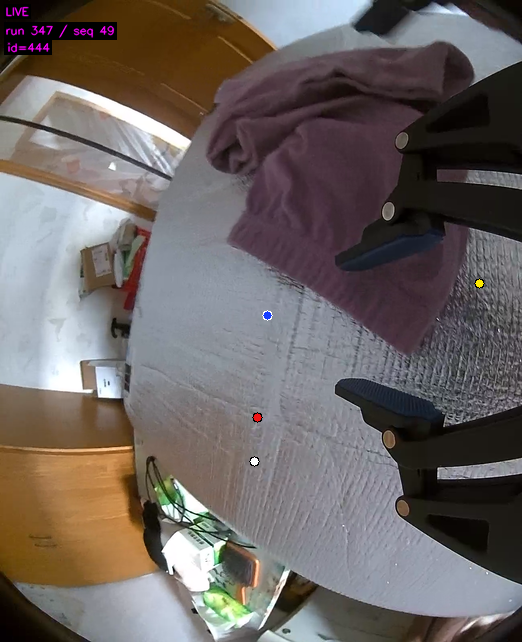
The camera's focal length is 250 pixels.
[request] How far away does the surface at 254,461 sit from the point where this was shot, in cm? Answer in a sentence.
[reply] It's roughly 17.7 cm from the lens.
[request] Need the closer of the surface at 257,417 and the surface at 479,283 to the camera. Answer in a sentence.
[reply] The surface at 479,283 sits closer.
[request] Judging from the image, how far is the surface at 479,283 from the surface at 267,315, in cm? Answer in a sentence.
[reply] My estimate is 15.0 cm.
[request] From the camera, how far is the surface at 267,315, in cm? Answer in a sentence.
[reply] It's roughly 19.0 cm from the lens.
